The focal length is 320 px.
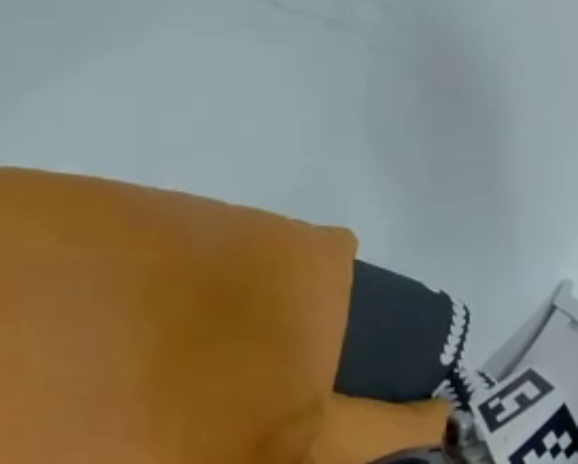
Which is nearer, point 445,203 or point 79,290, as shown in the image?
point 79,290

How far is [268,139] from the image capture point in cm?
43.0

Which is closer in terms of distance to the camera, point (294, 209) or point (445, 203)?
point (294, 209)

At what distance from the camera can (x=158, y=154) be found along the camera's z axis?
38.3 centimetres

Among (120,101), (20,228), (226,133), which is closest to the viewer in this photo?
(20,228)

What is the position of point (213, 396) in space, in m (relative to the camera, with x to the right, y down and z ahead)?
(-0.059, 0.137, 0.239)

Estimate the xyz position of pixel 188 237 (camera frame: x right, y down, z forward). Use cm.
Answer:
(-8.9, 0.2, 28.1)

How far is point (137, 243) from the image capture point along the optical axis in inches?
10.02

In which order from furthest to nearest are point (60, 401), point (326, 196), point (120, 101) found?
point (326, 196)
point (120, 101)
point (60, 401)

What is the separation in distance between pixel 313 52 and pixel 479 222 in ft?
1.38

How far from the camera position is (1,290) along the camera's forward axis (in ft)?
0.60

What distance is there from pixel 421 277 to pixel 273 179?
0.34 metres

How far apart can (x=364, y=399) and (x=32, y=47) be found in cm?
64.2

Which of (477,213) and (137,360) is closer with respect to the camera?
(137,360)

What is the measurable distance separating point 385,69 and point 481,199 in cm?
29.5

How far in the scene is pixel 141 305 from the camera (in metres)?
0.23

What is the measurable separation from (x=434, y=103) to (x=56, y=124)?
0.52 metres

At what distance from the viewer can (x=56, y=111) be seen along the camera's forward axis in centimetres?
32.1

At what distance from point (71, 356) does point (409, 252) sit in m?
0.53

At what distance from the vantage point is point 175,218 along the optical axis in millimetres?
283

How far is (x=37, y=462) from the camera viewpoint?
14.6 cm

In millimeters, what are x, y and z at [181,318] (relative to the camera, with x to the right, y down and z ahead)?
(-87, 69, 248)

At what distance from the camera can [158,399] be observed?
0.700ft
